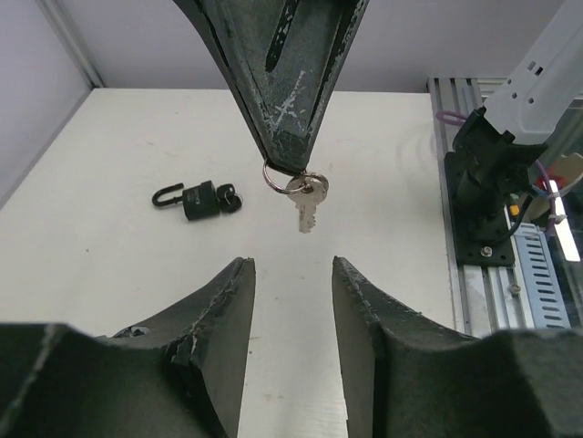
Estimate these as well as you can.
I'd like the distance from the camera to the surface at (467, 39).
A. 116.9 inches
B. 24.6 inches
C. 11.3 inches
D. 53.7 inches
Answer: B.
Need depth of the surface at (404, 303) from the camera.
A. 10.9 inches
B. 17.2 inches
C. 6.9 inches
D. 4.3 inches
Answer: B.
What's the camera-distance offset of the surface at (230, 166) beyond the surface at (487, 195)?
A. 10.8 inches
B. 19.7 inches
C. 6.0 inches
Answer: C.
